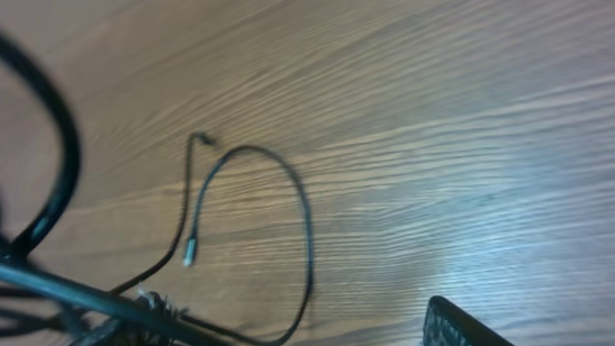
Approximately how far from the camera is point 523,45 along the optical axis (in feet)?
1.015

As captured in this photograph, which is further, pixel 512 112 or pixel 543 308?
pixel 512 112

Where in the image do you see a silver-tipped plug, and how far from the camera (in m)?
(189, 252), 0.407 m

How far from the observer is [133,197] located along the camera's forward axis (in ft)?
1.586

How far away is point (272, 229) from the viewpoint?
0.366m

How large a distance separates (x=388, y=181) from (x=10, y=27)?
2.648 feet

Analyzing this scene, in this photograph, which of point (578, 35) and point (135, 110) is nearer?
point (578, 35)

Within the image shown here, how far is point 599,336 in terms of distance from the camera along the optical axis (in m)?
0.230

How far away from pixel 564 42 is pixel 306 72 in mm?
238

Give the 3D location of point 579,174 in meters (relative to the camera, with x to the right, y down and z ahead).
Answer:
(0.195, 0.001, 0.262)

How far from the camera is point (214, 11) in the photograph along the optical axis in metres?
0.528

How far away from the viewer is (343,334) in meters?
0.302

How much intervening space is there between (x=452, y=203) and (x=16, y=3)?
0.809m

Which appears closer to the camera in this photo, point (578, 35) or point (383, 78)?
point (578, 35)

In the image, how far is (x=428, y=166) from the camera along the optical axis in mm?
313

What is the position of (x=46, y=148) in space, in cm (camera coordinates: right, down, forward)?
(-46.3, -4.3, 63.4)

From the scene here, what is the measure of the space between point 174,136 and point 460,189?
1.172 ft

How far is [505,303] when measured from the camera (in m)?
0.258
